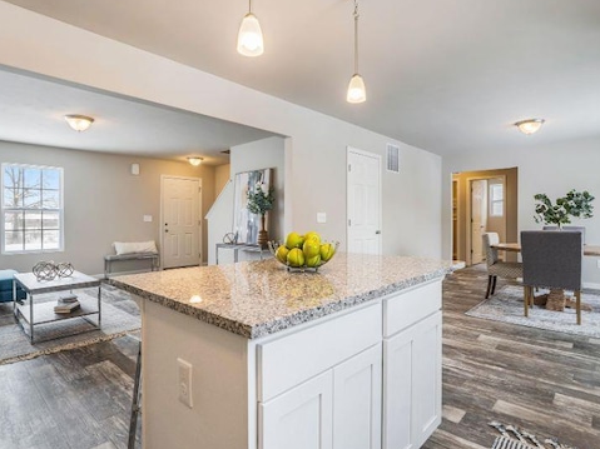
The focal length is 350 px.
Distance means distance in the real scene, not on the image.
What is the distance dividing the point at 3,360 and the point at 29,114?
287cm

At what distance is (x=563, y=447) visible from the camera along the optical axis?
1800 mm

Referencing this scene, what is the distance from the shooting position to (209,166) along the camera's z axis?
27.2ft

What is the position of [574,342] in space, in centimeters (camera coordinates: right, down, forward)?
(245, 105, 323)

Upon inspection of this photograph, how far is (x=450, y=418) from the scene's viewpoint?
6.72ft

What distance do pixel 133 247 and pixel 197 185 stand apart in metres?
1.99

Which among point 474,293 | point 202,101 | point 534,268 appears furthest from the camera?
point 474,293

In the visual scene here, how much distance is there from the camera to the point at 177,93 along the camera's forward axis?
2.87 meters

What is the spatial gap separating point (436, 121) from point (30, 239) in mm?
6694

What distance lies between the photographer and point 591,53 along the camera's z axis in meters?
2.82

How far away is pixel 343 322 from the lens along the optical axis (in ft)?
3.96

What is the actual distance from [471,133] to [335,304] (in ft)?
17.1

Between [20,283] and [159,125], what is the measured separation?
2.42 m

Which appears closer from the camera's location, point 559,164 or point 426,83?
point 426,83

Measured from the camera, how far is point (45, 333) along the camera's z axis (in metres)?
3.44

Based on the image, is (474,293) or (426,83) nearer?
(426,83)

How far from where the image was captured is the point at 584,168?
19.0 feet

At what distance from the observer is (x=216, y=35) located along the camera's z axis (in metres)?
2.46

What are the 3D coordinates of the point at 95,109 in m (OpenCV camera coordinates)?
(-2.33, -1.31, 3.99)

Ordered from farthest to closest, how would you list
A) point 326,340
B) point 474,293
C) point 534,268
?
point 474,293, point 534,268, point 326,340

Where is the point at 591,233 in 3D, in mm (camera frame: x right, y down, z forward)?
(4693, 138, 5781)

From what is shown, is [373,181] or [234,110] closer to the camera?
[234,110]

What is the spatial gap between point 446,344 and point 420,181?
13.2 feet
